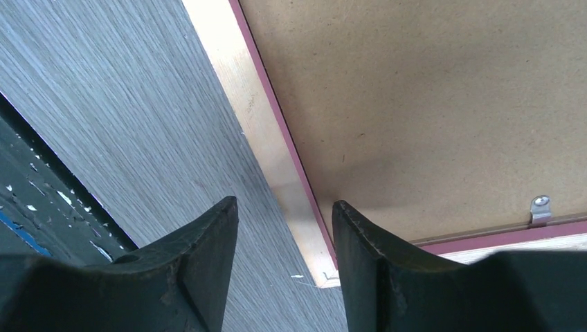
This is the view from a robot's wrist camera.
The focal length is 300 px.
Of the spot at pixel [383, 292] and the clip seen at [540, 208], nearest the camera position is the spot at pixel [383, 292].
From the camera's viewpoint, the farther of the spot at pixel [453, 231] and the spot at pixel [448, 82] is the spot at pixel [453, 231].
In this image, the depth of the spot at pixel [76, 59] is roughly 132 mm.
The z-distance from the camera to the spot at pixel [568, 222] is 146 mm.
